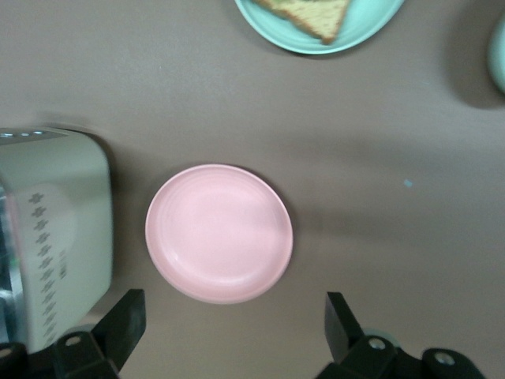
The blue plate @ (367, 16) stays put; if you carried the pink plate @ (219, 230) there, would you move it right or left across the image?
right

Would a 40 centimetres gap between the fingers be too small for the pink plate @ (219, 230)?
no

In the image, to move the blue plate @ (367, 16) to the pink plate @ (219, 230), is the direction down or up?
down

